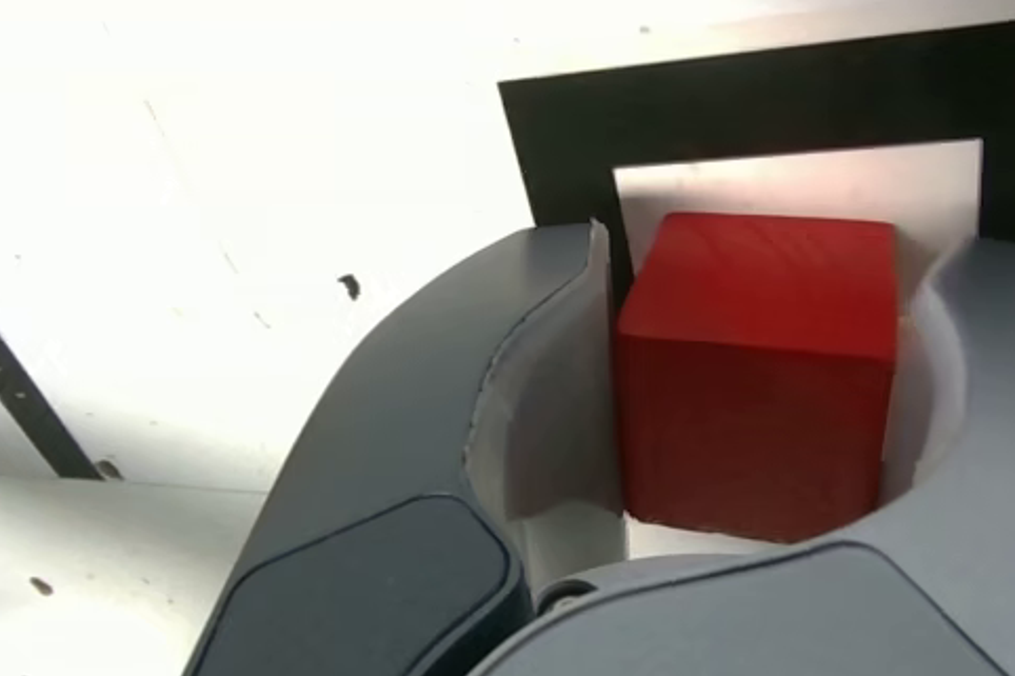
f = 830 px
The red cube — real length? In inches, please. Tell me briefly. Measured end to end, the red cube is approximately 2 in.
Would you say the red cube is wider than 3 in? No
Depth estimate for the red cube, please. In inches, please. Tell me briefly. The distance between the lens and the red cube is 5 in.
